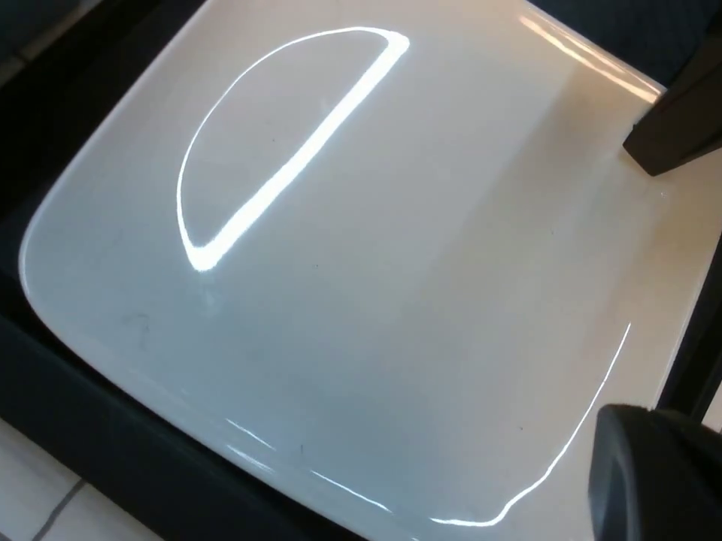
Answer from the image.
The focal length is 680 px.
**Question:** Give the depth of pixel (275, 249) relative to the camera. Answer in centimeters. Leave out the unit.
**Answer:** 27.0

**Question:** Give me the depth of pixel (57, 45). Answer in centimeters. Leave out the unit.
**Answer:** 28.0

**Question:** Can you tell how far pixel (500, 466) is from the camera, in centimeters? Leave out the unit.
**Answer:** 25.9

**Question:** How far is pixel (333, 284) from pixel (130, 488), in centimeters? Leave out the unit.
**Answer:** 10.2

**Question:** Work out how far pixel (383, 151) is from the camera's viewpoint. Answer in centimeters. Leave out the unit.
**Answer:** 29.2

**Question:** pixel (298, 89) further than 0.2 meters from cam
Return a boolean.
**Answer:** true

